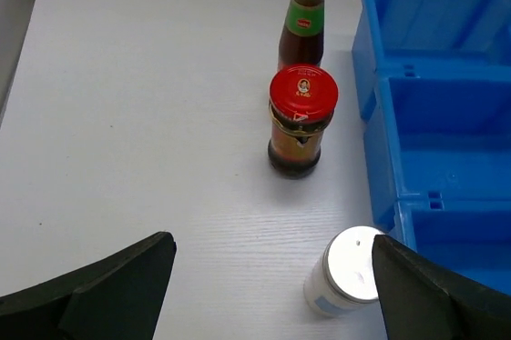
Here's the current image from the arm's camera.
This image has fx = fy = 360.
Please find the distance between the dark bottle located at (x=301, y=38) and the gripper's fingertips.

30.0 cm.

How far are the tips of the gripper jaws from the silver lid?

13.1 cm.

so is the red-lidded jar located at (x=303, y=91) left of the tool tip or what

No.

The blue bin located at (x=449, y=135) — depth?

48.6 cm.

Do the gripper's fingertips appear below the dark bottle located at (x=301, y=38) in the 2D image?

Yes.

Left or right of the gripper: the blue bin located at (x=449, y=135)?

Right.

